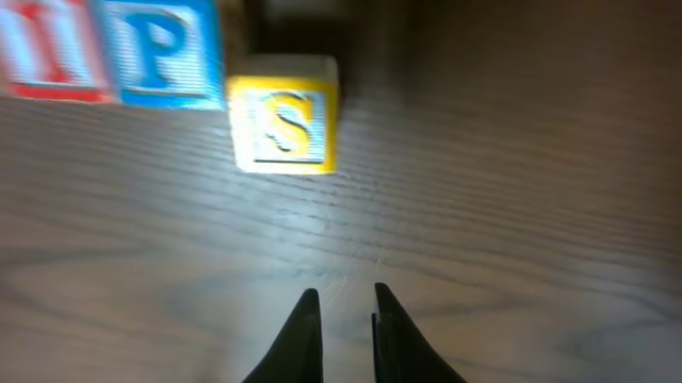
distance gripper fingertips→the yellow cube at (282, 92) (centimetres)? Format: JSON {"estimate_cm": 6.3}
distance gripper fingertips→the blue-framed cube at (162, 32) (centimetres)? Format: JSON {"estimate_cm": 8.7}
